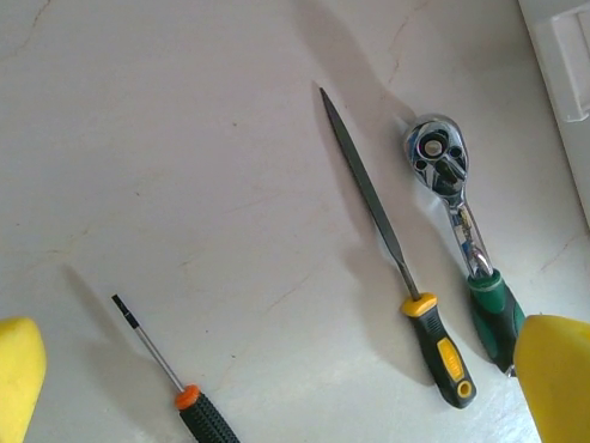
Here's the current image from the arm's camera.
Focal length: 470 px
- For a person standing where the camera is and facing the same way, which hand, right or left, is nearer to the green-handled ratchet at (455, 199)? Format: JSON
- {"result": "right"}
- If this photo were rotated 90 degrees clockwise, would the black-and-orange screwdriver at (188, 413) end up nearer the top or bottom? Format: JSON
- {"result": "top"}
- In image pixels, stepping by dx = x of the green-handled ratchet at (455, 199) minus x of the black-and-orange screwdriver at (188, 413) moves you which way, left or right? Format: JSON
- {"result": "right"}
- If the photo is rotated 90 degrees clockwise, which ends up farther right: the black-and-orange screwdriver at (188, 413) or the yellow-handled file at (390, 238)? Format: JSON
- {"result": "the yellow-handled file"}
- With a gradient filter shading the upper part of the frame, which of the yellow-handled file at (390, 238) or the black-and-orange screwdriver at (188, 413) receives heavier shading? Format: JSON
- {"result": "the yellow-handled file"}
